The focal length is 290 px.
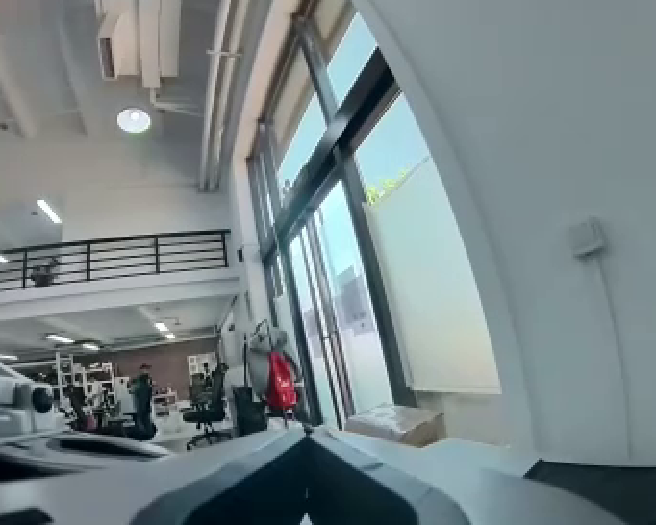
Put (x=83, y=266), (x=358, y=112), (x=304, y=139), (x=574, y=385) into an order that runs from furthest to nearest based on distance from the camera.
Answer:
(x=83, y=266) → (x=304, y=139) → (x=358, y=112) → (x=574, y=385)

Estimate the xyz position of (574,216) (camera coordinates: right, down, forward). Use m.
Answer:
(0.663, -0.138, 0.656)

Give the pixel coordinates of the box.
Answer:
(603, 493)

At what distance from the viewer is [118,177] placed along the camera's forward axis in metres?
4.807

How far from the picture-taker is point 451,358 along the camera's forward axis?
1508mm

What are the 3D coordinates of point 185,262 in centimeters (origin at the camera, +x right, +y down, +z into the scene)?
(-265.6, -3.4, 505.9)

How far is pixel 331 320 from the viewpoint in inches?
105.46

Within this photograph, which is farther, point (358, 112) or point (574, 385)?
point (358, 112)

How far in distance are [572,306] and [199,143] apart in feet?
21.309

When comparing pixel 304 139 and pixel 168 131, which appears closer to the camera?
pixel 304 139

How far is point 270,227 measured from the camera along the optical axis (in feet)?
13.277

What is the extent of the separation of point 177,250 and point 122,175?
1.925m

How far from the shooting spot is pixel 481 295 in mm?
923

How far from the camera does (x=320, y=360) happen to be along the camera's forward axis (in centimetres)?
295.2

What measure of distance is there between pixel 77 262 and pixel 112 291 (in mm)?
896

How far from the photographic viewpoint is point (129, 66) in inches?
134.28

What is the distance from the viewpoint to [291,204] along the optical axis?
10.099 feet

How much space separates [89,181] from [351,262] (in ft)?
17.993
